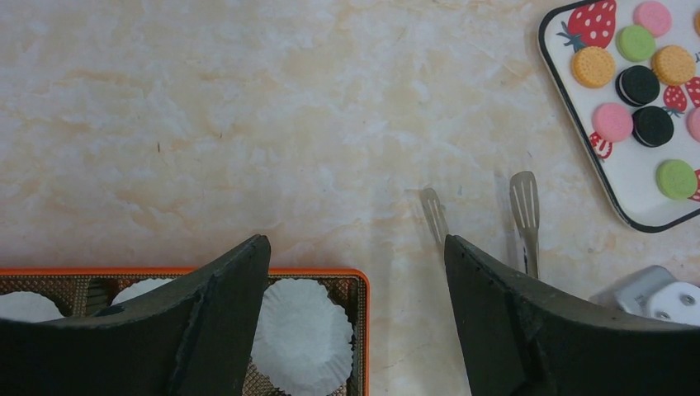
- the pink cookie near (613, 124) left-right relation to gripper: Right.
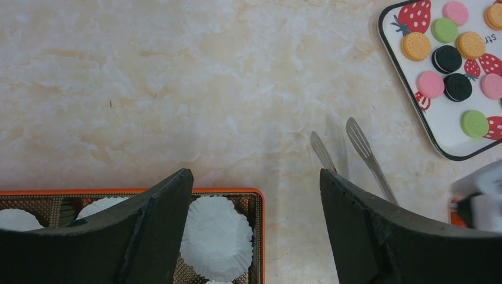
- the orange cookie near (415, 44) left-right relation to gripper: Right.
